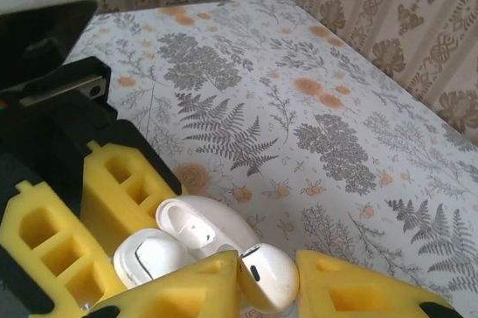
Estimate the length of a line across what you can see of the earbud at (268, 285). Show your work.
Real span ≈ 1.6 cm
Edges: (268, 245), (268, 312)
Span in the image = 312 - 245 = 67 px
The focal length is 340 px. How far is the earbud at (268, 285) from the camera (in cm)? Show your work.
Depth = focal length · real span / span in the image = 340 · 1.6 / 67 = 8.1 cm
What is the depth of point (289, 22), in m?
0.64
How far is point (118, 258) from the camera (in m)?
0.11
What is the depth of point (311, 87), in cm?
50.6
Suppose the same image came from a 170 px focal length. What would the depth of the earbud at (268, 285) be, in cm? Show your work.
Depth = focal length · real span / span in the image = 170 · 1.6 / 67 = 4.1 cm
